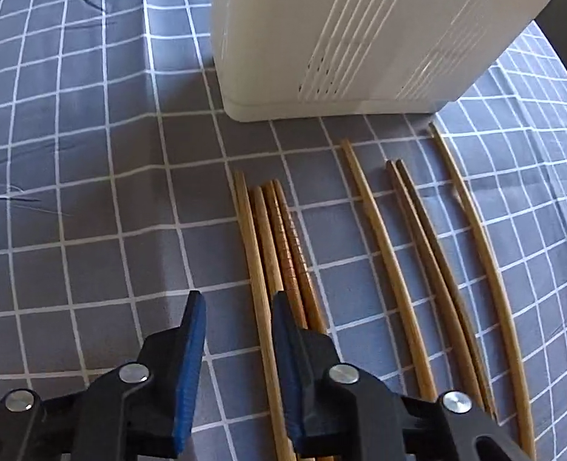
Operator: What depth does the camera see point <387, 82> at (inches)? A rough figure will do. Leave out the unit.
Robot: 6
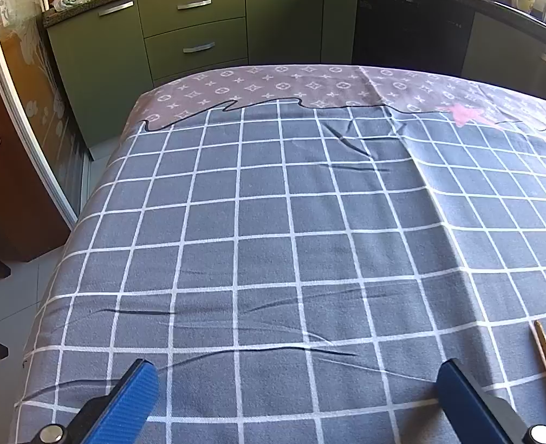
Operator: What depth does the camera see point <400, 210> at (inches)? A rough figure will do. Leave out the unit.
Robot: 6
